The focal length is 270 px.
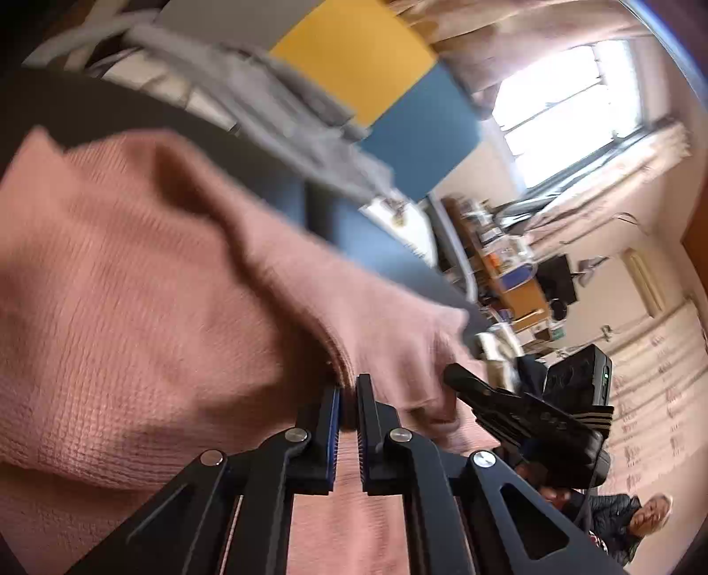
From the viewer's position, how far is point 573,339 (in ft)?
6.772

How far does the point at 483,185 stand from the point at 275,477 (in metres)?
1.799

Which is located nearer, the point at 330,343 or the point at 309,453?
the point at 309,453

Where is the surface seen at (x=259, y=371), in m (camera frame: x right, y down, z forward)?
(-0.040, 0.029, 0.118)

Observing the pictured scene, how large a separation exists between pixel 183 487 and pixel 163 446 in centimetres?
4.3

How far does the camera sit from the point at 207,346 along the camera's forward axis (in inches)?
4.16

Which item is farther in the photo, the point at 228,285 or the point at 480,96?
the point at 480,96

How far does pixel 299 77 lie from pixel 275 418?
2.070 feet

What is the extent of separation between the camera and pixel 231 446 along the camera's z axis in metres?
0.094

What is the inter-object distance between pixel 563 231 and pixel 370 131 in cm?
162.8

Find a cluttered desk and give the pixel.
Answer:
(509, 274)

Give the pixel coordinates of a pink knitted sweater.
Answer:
(133, 310)

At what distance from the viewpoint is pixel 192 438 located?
0.085m

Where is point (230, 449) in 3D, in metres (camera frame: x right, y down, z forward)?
(-0.048, 0.057, 0.093)

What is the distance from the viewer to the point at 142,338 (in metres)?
0.086

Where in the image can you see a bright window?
(571, 102)

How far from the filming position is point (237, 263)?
12.8 centimetres

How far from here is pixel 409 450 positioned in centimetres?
6.6

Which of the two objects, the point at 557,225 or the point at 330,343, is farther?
the point at 557,225

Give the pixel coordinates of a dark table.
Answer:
(363, 239)

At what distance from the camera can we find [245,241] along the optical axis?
12.8cm
